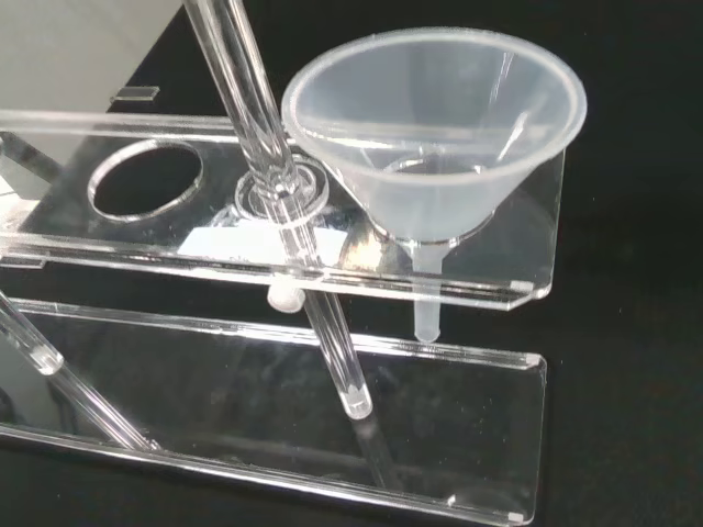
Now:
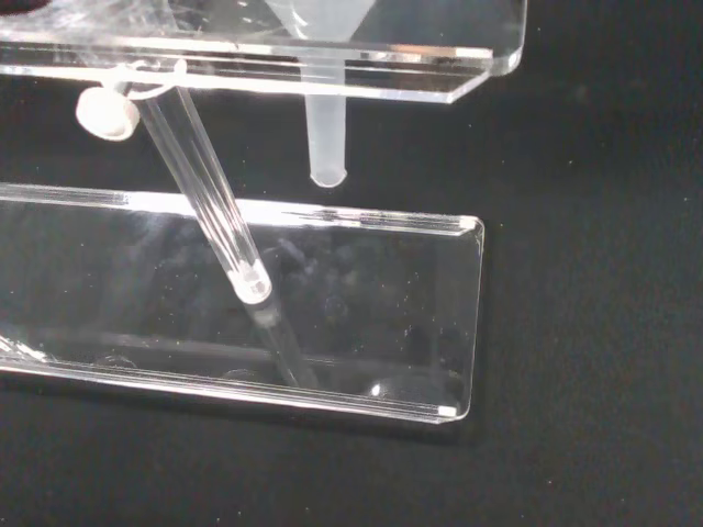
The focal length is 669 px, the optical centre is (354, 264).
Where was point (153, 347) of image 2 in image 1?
[279, 451]
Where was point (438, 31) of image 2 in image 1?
[498, 269]
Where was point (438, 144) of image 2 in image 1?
hidden
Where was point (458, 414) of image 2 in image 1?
[525, 520]
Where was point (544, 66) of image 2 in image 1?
[598, 228]
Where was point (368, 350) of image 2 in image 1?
[450, 463]
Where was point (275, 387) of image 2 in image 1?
[375, 489]
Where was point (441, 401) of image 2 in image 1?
[510, 508]
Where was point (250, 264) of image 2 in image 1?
[358, 388]
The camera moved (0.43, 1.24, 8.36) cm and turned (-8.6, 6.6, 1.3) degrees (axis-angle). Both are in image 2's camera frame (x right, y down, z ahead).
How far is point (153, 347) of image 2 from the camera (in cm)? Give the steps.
Match in image 1: (279, 451)
Lens distortion: small
Corrected for the turn = (279, 451) rotated by (8.6, -6.6, -1.3) degrees = (206, 351)
Disparity in x = 206 − 153 = 53 px
Pixels from centre = 206 − 354 = -148 px
Depth = (focal length × move right − pixels from centre × move ahead) ÷ disparity = (669 × 0.43 − (-148) × 8.36) ÷ 53 = (287.67 − (-1237.28)) ÷ 53 = 1524.95 ÷ 53 = 28.8 cm
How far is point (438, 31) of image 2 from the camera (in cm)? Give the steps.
Match in image 1: (498, 269)
Lens distortion: small
Corrected for the turn = (498, 269) rotated by (8.6, -6.6, -1.3) degrees = (419, 166)
Disparity in y = 166 − 31 = 135 px
Pixels from centre = 166 − 264 = -98 px
Depth = (focal length × move down − pixels from centre × move ahead) ÷ disparity = (669 × 1.24 − (-98) × 8.36) ÷ 135 = (829.56 − (-819.28)) ÷ 135 = 1648.84 ÷ 135 = 12.2 cm
